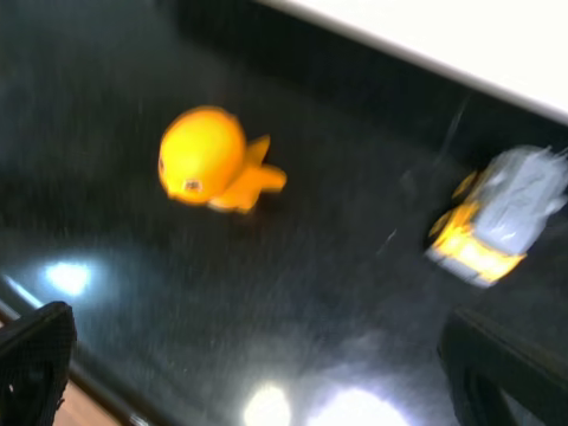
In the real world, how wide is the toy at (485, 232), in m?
0.113 meters
